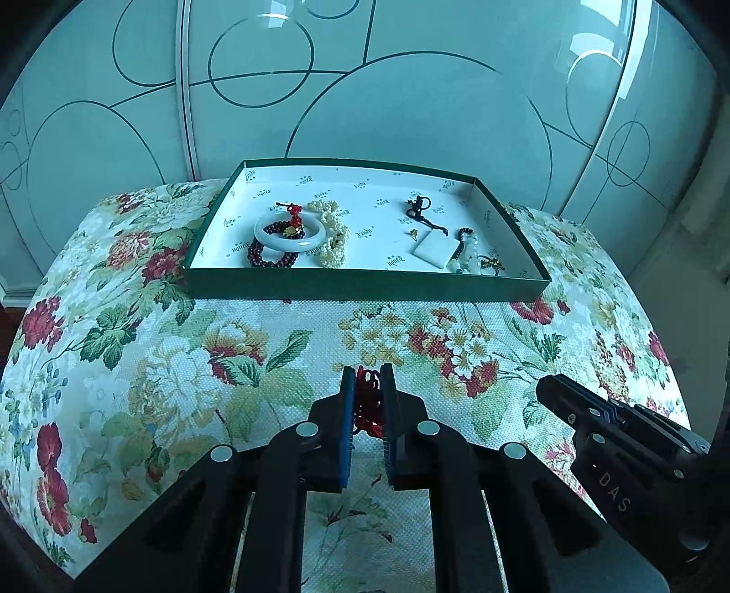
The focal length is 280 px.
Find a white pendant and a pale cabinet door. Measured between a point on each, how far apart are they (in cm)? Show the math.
White pendant: at (435, 251), depth ≈ 27.5 cm
Pale cabinet door: at (410, 114), depth ≈ 33.4 cm
Gap across the image ≈ 22.2 cm
Depth gap = 33.4 - 27.5 = 5.9 cm
Total distance = sqrt(gap across the image^2 + depth gap^2) = sqrt(22.2^2 + 5.9^2) = 23.0 cm
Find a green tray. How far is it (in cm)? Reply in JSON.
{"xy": [365, 285], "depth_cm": 21.2}
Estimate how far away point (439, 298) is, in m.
0.237
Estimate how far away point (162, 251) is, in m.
0.234
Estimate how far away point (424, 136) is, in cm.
36.2
